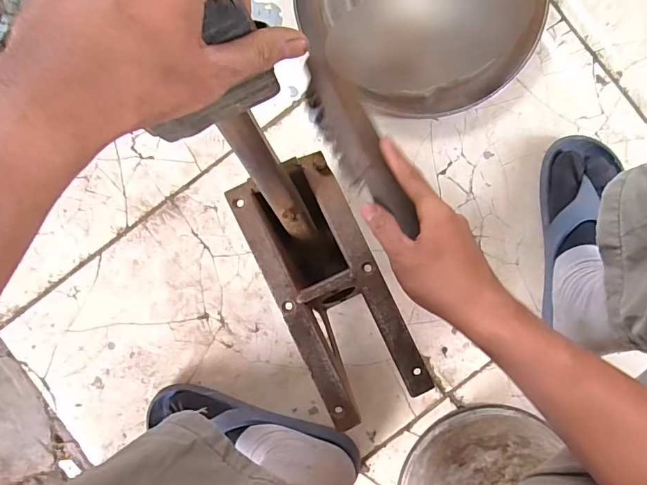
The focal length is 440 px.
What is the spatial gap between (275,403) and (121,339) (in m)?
0.208

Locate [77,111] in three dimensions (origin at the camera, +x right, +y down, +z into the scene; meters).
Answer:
(-0.098, -0.053, 0.186)

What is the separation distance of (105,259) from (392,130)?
393 millimetres

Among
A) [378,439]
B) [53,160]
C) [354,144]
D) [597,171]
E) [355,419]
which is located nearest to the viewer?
[53,160]

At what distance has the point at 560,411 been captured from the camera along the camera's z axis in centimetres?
25.5

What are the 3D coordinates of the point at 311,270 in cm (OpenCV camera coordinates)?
(-1.1, 3.0, 47.2)

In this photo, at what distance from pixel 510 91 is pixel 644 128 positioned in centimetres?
17.2

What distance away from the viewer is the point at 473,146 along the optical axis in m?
0.530

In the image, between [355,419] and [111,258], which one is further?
[111,258]

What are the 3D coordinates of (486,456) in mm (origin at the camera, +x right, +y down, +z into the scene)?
(169, 221, 442)

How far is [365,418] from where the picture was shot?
0.546 meters

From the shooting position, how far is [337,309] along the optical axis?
54.5 cm

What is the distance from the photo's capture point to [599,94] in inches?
20.32

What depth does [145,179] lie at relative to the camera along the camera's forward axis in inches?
22.52

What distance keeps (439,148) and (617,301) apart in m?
0.261

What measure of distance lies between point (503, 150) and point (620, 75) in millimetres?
171

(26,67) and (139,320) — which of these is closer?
(26,67)

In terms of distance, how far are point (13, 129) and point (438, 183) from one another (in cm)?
44.3

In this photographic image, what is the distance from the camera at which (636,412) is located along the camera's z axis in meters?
0.232

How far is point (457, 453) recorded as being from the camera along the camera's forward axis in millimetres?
469

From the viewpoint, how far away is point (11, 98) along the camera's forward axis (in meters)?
0.178

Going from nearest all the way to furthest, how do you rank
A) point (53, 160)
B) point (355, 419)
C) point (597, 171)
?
point (53, 160) < point (355, 419) < point (597, 171)

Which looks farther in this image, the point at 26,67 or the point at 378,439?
the point at 378,439
